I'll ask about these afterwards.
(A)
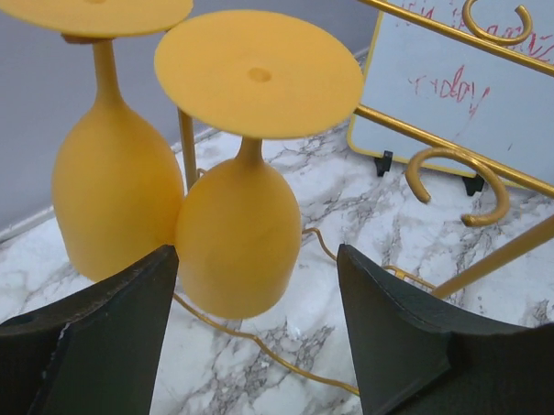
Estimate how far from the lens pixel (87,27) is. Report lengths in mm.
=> 121 mm
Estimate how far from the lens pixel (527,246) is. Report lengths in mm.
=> 204 mm
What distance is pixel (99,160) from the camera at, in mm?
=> 185 mm
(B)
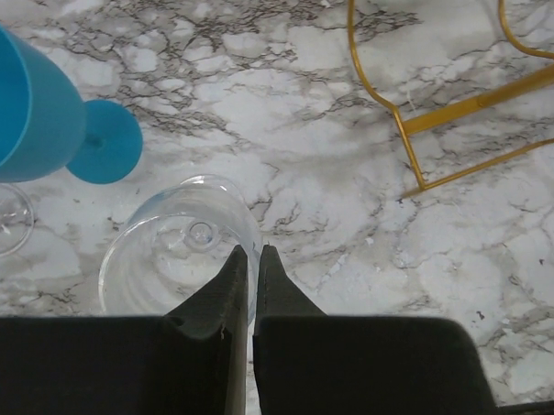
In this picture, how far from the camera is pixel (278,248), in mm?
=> 332 mm
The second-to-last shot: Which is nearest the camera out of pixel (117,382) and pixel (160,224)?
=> Pixel (117,382)
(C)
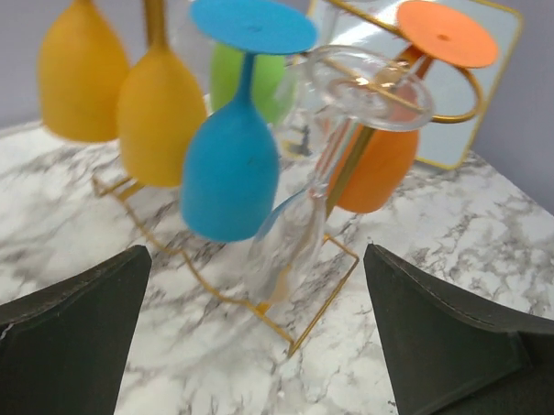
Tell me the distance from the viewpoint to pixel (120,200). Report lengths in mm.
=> 510 mm
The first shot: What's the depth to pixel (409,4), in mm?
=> 489 mm
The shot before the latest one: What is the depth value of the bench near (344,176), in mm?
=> 334 mm
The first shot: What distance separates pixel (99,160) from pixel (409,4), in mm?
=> 481 mm
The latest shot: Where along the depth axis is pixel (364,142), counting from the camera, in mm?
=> 271 mm
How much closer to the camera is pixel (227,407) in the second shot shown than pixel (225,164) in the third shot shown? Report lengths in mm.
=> 185 mm
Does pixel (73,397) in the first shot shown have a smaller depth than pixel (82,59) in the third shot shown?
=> Yes
